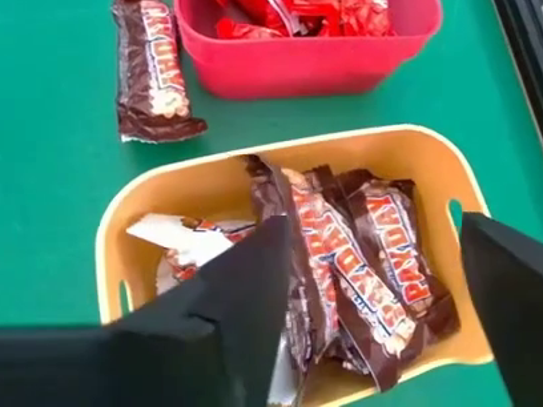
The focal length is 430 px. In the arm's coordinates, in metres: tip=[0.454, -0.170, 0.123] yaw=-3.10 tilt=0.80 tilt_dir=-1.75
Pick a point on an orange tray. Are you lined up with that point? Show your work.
Orange tray: at (123, 241)
Going straight down, the gripper lands at: (320, 283)
Gap right in the picture ≈ -0.077 m
Gap up in the picture ≈ 0.013 m
Picture right, in the arm's axes = (cos(yaw), sin(yaw)) = (cos(-3.10), sin(-3.10)) = (-0.999, -0.042)
Picture up, in the arm's axes = (-sin(yaw), cos(yaw)) = (0.042, -0.999)
Move = gap right * picture right + gap up * picture up = -0.077 * (-0.999, -0.042) + 0.013 * (0.042, -0.999) = (0.077, -0.010) m
Goal = tip + move = (0.454, -0.170) + (0.077, -0.010) = (0.531, -0.180) m
Length of the move = sqrt(0.077^2 + (-0.010)^2) = 0.078 m
Lined up (within 0.02 m)? 0.078 >= 0.02, so no
